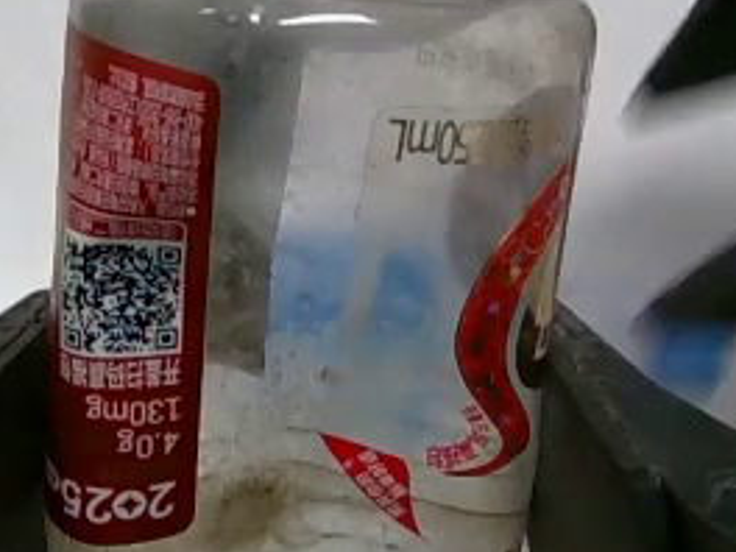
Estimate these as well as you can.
Measured from the camera, the spot at (68, 369) is 4.2 in away.
Relative to the camera, the spot at (59, 441) sits at a depth of 3.7 in.
The camera depth at the spot at (112, 271) is 4.0 in.
Looking at the spot at (603, 291) and the spot at (140, 466), what sits nearer the lens is the spot at (140, 466).
Along the camera's viewing axis, the spot at (252, 383) is 4.2 in out.
The camera is separated from the spot at (614, 489) by 3.3 in.
